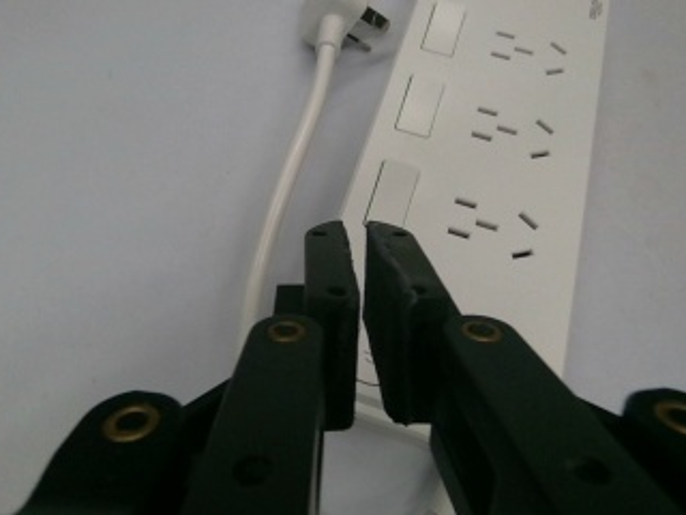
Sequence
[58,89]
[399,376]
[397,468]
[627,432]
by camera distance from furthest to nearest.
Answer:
[58,89] > [397,468] > [399,376] > [627,432]

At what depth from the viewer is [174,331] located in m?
0.172

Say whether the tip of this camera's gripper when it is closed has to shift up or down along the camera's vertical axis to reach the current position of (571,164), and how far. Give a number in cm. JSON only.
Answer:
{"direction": "up", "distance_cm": 3.7}

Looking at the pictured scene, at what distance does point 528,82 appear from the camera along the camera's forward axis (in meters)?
0.190

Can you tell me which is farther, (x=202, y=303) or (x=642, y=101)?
(x=642, y=101)

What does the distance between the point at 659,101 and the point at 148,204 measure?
0.237m

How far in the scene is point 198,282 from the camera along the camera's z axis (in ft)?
0.588

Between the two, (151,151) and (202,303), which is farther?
(151,151)

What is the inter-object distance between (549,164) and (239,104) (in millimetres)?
134

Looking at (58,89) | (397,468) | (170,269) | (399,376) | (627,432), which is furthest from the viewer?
(58,89)

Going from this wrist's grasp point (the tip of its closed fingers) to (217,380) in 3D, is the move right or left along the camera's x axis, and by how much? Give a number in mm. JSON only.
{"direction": "left", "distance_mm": 51}

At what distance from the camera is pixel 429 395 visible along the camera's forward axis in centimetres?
8.1

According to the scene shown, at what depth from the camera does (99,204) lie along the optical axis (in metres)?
0.189

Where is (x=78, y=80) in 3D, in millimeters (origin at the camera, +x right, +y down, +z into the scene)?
(-124, -83, 211)

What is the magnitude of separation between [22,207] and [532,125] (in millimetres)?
208

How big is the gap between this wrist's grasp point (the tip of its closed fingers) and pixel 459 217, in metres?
0.068

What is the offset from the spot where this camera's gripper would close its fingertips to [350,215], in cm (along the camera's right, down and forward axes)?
(-0.3, -1.7, 5.4)

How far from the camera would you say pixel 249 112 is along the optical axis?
0.209 m

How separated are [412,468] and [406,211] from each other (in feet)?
0.292

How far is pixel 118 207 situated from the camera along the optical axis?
0.189 meters

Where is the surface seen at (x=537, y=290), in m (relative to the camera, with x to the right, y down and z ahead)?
(0.065, 0.011, 0.159)

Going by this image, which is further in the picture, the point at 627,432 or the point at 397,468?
the point at 397,468

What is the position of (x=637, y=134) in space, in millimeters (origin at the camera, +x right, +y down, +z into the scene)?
(134, -56, 216)

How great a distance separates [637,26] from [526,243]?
15.9 cm

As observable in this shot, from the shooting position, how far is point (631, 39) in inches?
9.31

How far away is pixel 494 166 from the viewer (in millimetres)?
176

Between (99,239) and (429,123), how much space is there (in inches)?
5.47
